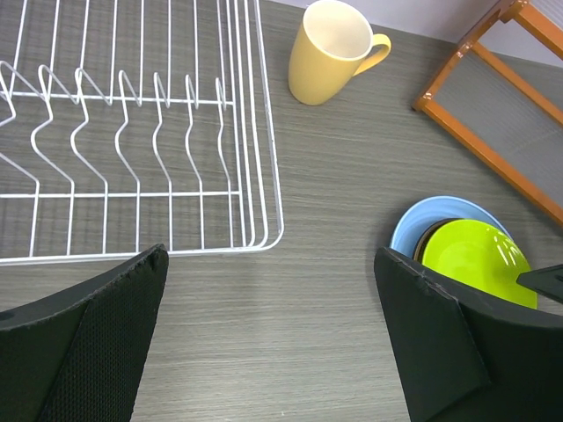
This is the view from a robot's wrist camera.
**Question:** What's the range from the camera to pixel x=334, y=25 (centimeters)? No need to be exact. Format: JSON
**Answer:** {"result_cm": 39}

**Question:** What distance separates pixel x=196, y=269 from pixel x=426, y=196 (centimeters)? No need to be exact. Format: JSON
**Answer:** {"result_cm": 31}

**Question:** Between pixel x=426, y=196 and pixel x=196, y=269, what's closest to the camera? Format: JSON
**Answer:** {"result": "pixel x=196, y=269"}

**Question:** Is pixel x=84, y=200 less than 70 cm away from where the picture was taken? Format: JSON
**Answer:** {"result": true}

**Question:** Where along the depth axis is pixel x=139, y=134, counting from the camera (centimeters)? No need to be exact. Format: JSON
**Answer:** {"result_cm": 38}

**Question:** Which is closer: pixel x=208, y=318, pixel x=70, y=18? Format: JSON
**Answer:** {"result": "pixel x=208, y=318"}

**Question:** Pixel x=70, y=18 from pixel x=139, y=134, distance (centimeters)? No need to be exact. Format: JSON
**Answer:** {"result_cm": 17}

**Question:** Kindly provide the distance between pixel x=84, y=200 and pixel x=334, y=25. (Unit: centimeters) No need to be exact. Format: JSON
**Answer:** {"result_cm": 33}

